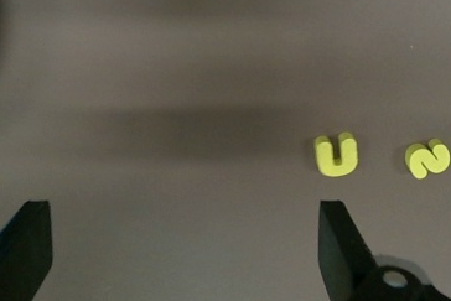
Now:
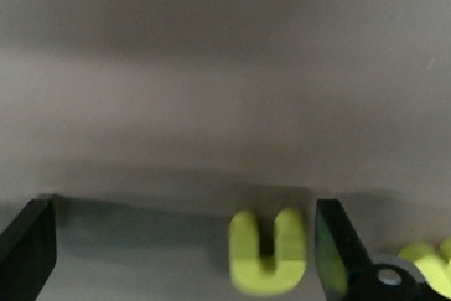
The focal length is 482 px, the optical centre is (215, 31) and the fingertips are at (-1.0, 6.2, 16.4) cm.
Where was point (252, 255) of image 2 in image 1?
[329, 158]
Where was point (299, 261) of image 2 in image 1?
[354, 157]
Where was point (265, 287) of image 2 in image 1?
[337, 171]
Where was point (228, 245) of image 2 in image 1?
[315, 153]
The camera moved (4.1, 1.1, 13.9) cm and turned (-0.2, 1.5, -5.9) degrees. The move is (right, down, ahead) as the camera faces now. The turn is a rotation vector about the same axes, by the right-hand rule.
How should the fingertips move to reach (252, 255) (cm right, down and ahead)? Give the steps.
Match in image 1: (329, 158)
Lens distortion: small
Without the rotation = (329, 158) rotated by (0.2, -1.5, 5.9) degrees = (302, 166)
Disparity in y = 166 − 255 = -89 px
Pixels from centre = 166 − 31 = 135 px
Depth = (focal length × move down − pixels from centre × move ahead) ÷ disparity = (482 × 1.1 − 135 × 13.9) ÷ (-89) = (530.2 − 1876.5) ÷ (-89) = -1346.3 ÷ (-89) = 15.1 cm
Right of the camera = (x − centre x) × depth ÷ focal length = (252 − 215) × 15.1 ÷ 482 = 1.2 cm
Down from the camera = (y − centre y) × depth ÷ focal length = (255 − 31) × 15.1 ÷ 482 = 7.0 cm
From the fingertips = (right, down, depth) − fingertips = (1.2, 7.0, 15.1) − (-1.0, 6.2, 16.4) = (2.2, 0.8, -1.3) cm
Between the fingers? maybe
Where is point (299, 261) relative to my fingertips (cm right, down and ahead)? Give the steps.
Match in image 1: (354, 157)
Lens distortion: small
Without the rotation = (354, 157) rotated by (0.2, -1.5, 5.9) degrees = (327, 167)
Disparity in y = 167 − 261 = -94 px
Pixels from centre = 167 − 31 = 136 px
Depth = (focal length × move down − pixels from centre × move ahead) ÷ disparity = (482 × 1.1 − 136 × 13.9) ÷ (-94) = (530.2 − 1890.4) ÷ (-94) = -1360.2 ÷ (-94) = 14.5 cm
Right of the camera = (x − centre x) × depth ÷ focal length = (299 − 215) × 14.5 ÷ 482 = 2.5 cm
Down from the camera = (y − centre y) × depth ÷ focal length = (261 − 31) × 14.5 ÷ 482 = 6.9 cm
From the fingertips = (right, down, depth) − fingertips = (2.5, 6.9, 14.5) − (-1.0, 6.2, 16.4) = (3.5, 0.7, -1.9) cm
Between the fingers? maybe
